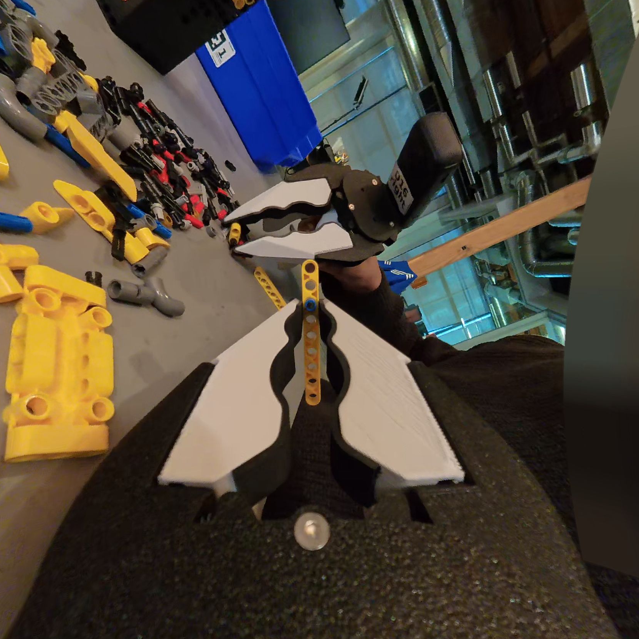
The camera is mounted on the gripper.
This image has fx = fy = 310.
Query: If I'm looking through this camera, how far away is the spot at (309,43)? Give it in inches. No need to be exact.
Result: 186 inches
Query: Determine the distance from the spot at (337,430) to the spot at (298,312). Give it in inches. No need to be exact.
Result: 2 inches
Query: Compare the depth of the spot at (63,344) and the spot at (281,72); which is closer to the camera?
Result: the spot at (63,344)
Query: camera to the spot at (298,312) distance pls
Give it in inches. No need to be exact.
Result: 5 inches
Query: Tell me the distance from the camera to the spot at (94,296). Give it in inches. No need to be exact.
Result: 4 inches
